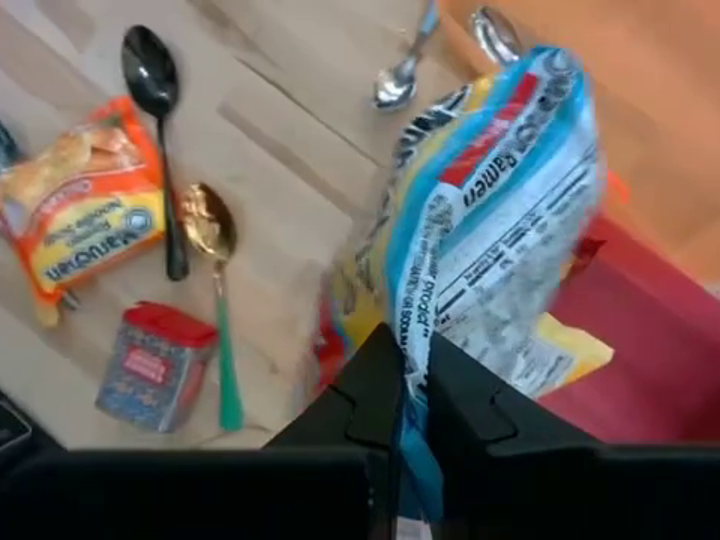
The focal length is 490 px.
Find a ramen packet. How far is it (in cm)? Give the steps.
Pixel: (75, 200)
Opposite edges: (18, 256), (159, 161)
Apparent size = √((159 - 18)² + (256 - 161)²) = 170 px
Real size ≈ 13.5 cm
Depth = focal length × real size / apparent size = 490 × 13.5 / 170 = 38.9 cm
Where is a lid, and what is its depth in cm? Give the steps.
Pixel: (152, 317)
Opposite edges: (129, 308), (213, 340)
Apparent size = √((213 - 129)² + (340 - 308)²) = 90 px
Real size ≈ 6.7 cm
Depth = focal length × real size / apparent size = 490 × 6.7 / 90 = 36.5 cm
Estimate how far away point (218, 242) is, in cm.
39.3
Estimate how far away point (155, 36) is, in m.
0.381
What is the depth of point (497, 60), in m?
0.343
